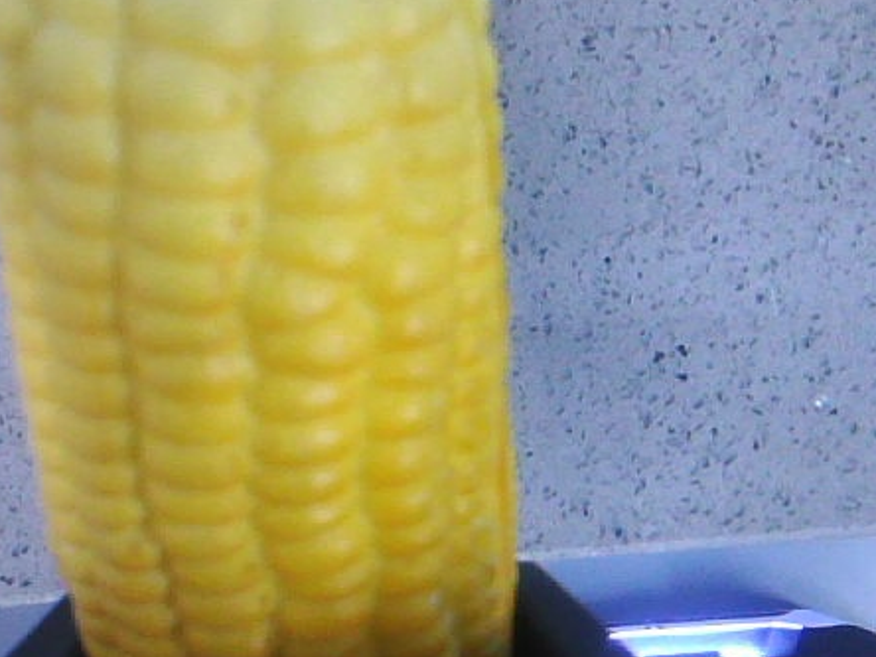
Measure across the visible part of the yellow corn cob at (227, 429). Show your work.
True size ≈ 4.3 cm
Edges: (34, 438), (507, 418)
Size in pixels = √((507 - 34)² + (438 - 418)²) = 473 px
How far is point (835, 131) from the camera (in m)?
0.243
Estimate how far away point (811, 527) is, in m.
0.237
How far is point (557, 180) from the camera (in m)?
0.249
